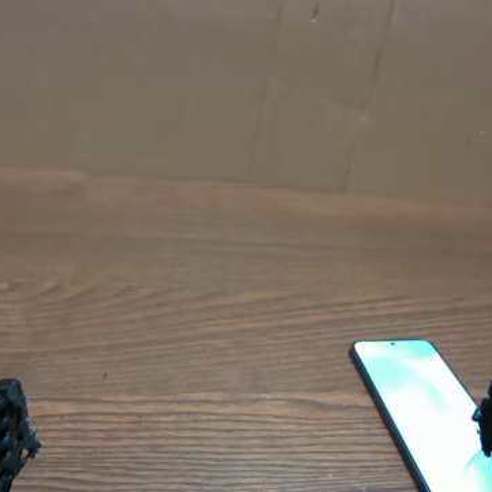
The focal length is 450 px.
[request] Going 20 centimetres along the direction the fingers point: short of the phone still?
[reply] no
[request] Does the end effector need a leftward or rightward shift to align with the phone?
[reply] right
